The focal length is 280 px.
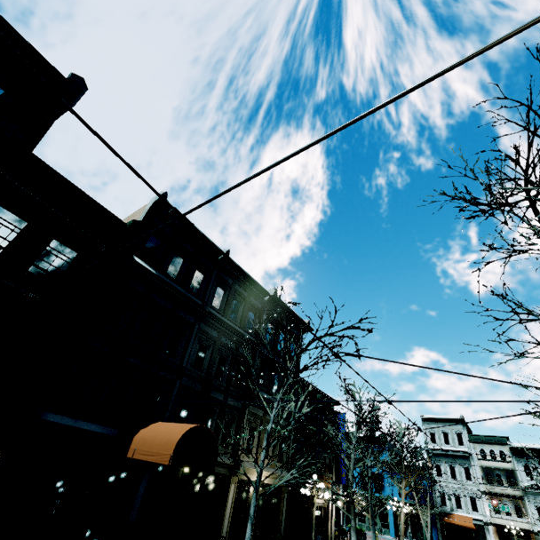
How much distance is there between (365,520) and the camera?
38.4m

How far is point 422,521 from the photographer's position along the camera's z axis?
1292 inches

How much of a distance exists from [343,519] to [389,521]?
7.10 m

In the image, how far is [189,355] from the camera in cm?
1449

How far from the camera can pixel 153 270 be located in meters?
13.8

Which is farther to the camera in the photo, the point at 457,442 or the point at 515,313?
the point at 457,442

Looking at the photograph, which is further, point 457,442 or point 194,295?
point 457,442

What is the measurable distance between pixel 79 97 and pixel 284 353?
18.8m

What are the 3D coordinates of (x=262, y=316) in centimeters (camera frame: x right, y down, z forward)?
(-57, 329, 1995)

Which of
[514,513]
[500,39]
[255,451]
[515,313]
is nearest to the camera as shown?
[500,39]

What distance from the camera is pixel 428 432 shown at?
40106 mm

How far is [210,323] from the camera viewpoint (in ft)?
53.2

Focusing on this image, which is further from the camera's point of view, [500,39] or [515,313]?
[515,313]

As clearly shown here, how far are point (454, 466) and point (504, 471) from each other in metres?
5.19

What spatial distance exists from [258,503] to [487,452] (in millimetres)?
35739

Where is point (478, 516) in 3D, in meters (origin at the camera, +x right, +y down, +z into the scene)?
(24.06, 28.56, 32.81)

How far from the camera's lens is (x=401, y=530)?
22.7 meters

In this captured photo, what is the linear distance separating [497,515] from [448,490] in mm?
4780

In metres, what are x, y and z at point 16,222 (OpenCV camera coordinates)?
(-8.83, -1.64, 9.82)

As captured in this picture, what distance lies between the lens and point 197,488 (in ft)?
43.2

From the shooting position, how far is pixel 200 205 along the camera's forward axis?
2.63 metres

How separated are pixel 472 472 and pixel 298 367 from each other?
32.2m

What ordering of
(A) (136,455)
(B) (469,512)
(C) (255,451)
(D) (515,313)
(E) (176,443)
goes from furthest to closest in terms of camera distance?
(B) (469,512) → (C) (255,451) → (D) (515,313) → (A) (136,455) → (E) (176,443)
